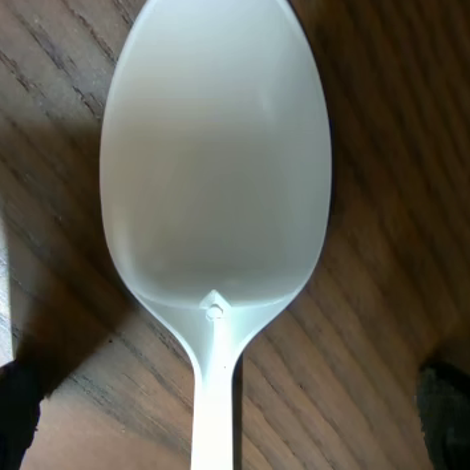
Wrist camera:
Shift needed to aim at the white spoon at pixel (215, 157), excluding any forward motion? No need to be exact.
left by 0 cm, up by 5 cm
